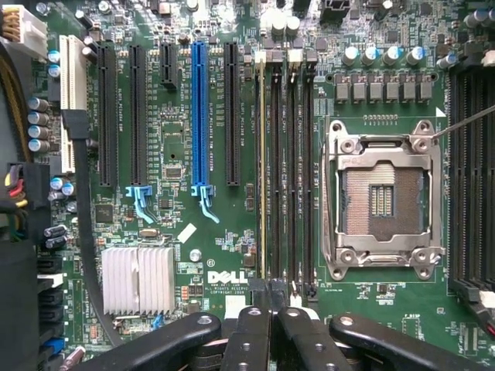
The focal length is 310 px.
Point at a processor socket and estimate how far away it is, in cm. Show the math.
Location: (382, 179)
Edges: (381, 136), (382, 266)
Span in the image = sqrt((382 - 381)**2 + (266 - 136)**2) = 130 px
Physical span ~ 8.3 cm
Distance from the camera = focal length * physical span / span in the image = 310 * 8.3 / 130 = 19.8 cm
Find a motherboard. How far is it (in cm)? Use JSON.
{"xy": [268, 143], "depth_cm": 19.7}
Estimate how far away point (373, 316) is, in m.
0.198
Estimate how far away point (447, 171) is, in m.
0.195
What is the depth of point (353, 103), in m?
0.196
